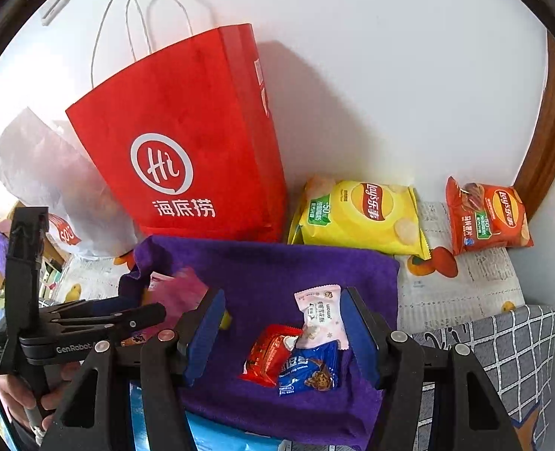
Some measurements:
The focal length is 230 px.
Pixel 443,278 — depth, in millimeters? approximately 242 mm
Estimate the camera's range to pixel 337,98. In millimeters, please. approximately 249 mm
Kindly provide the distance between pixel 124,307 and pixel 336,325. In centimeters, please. approximately 23.3 cm
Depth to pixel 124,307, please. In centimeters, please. approximately 20.4 cm
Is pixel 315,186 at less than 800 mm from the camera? yep
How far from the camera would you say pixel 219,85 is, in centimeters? approximately 15.0 cm
